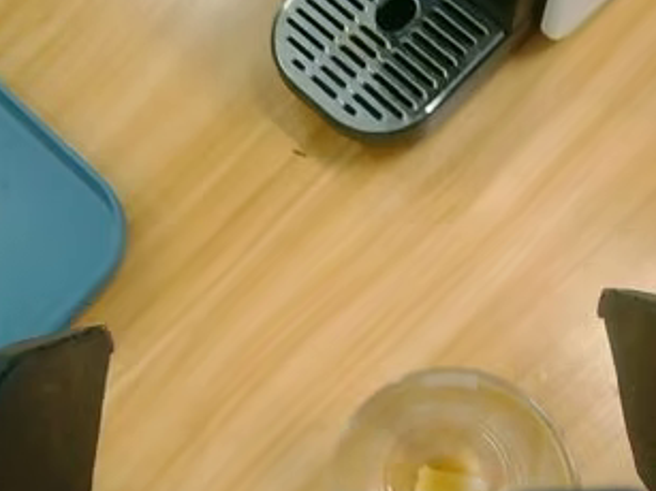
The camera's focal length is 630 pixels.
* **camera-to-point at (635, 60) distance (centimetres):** 30
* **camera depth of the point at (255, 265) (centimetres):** 29
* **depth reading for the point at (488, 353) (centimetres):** 26
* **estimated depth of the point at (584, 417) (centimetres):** 25
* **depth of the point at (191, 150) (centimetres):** 31
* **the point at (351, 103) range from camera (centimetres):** 28
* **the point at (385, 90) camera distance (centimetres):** 28
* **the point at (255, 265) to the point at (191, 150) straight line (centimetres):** 7
